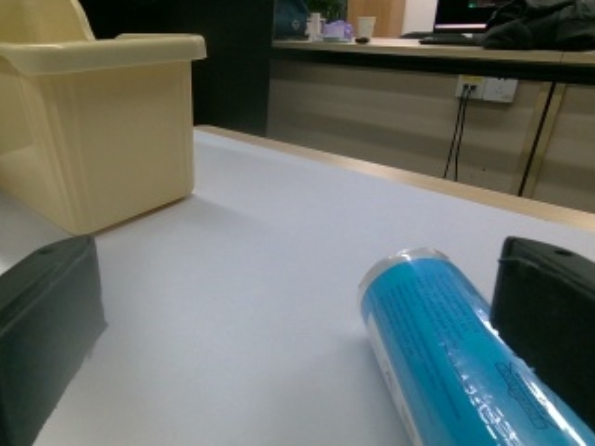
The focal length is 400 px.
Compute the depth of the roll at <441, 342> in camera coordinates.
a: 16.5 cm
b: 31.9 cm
a
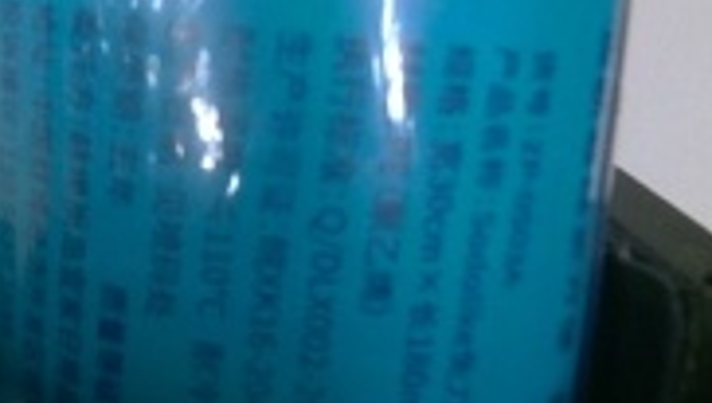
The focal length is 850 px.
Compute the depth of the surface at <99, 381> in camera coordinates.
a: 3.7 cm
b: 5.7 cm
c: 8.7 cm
b
